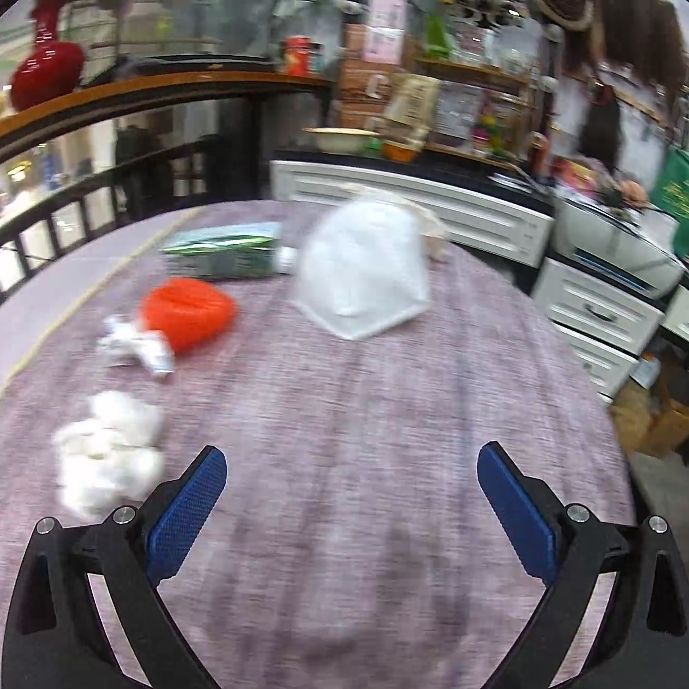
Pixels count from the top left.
So the gripper opens to 19 cm. Is the white paper bag seen at [361, 276] narrow enough for it?
yes

The orange crumpled wrapper seen at [187, 313] needs to end up where the small white wrapper seen at [134, 345] is; how far left/right, up/down and forward/back should it go by the camera's axes?
left: 4.3 cm; down: 2.2 cm; back: 0.7 cm

To put the green packet where the white paper bag seen at [361, 276] is, should it go right or left in the photo?
right

